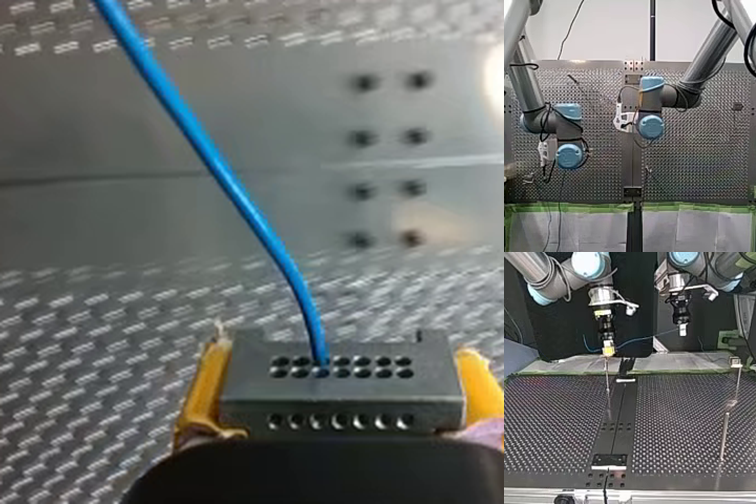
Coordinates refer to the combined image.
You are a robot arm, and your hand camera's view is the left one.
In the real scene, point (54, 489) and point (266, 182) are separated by 245 mm, point to point.
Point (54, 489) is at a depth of 448 mm.
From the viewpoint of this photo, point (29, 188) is 393 mm away.
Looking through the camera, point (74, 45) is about 370 mm away.
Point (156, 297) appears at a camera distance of 409 mm.
